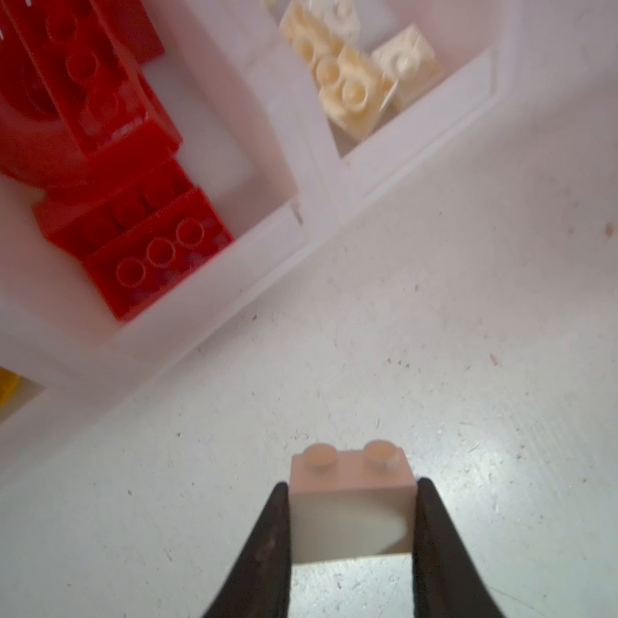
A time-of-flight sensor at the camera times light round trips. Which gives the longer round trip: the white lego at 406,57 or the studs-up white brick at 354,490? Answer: the white lego
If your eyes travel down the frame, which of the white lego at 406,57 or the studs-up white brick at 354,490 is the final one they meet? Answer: the studs-up white brick
